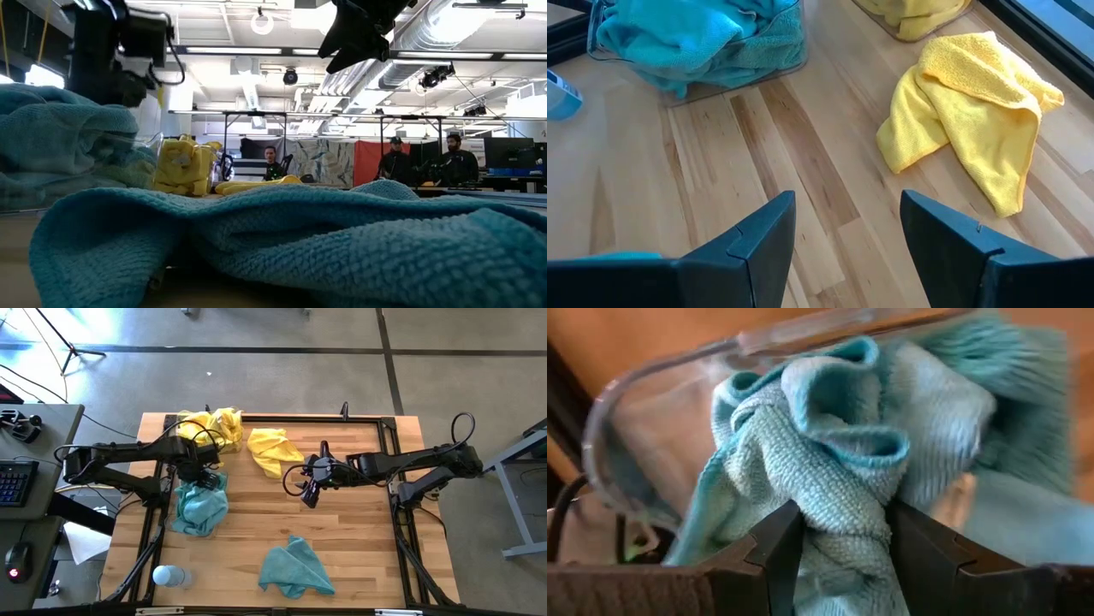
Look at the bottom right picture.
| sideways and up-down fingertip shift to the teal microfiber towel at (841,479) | 0 centimetres left, 2 centimetres up |
